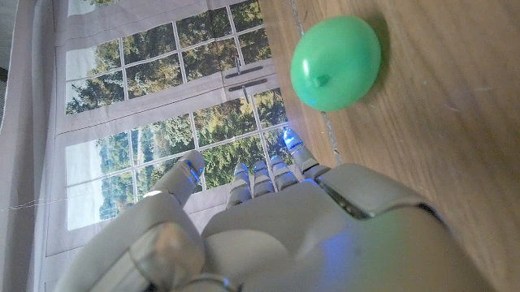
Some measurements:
Does the ball measure less than 100 mm from side to side? Return JSON. -> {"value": true}
Depth estimate for the ball, please. Answer in millimeters. Return JSON. -> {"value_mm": 137}
